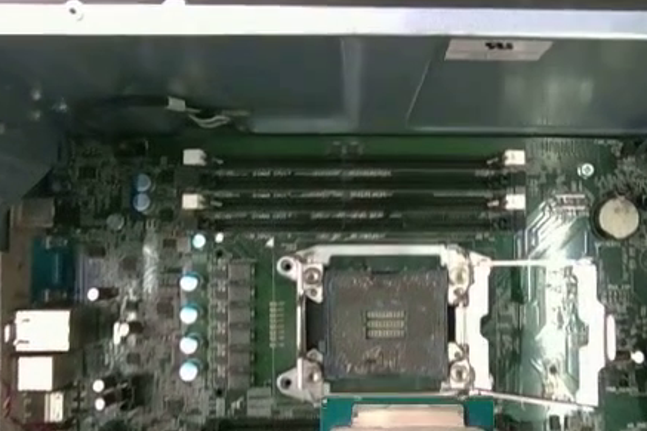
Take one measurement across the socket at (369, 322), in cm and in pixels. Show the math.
True size ≈ 8.5 cm
Edges: (299, 322), (480, 322)
Apparent size = 480 − 299 = 181 px
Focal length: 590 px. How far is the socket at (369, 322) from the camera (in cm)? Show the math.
Distance = focal length × true size / apparent size = 590 × 8.5 / 181 = 27.7 cm
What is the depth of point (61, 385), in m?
0.26
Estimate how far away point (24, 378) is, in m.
0.25
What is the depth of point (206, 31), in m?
0.13
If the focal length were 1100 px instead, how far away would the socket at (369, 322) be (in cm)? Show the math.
Distance = focal length × true size / apparent size = 1100 × 8.5 / 181 = 51.7 cm
